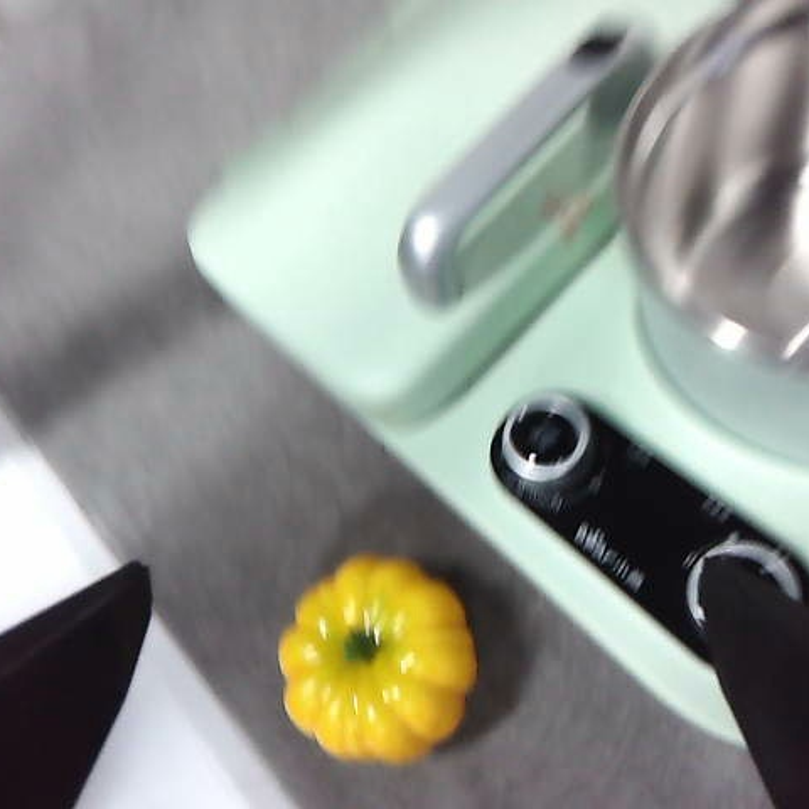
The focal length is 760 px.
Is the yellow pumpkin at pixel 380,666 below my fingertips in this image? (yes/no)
Yes
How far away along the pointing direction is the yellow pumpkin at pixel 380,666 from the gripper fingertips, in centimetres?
13.3 cm
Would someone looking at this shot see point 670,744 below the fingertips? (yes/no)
Yes
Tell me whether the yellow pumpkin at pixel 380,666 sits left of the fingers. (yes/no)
Yes
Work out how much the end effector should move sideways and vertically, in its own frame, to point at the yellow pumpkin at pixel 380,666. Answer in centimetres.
1.8 cm to the left, then 12.9 cm down
